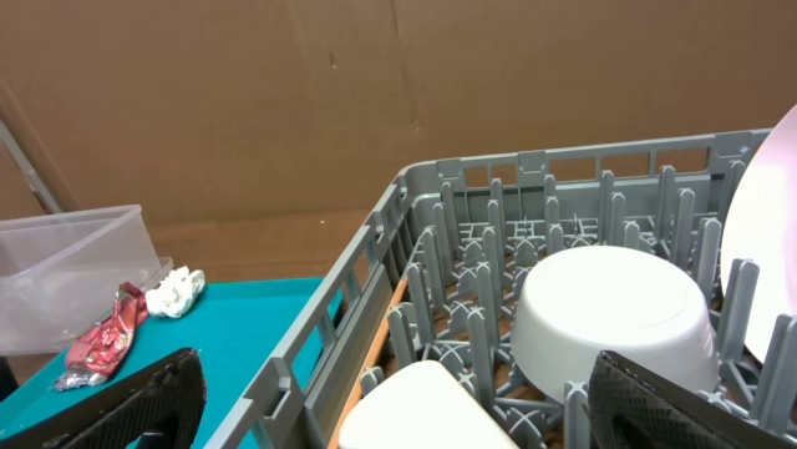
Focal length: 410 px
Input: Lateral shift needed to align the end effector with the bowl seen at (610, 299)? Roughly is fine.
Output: Right: 12 centimeters
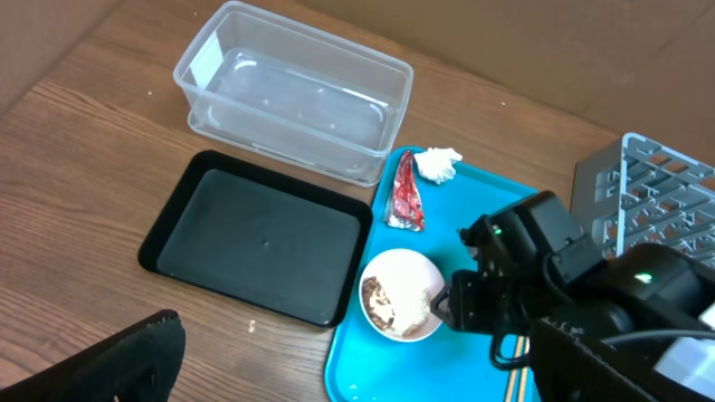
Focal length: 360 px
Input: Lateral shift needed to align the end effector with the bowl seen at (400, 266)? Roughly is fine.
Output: Right: 6 centimeters
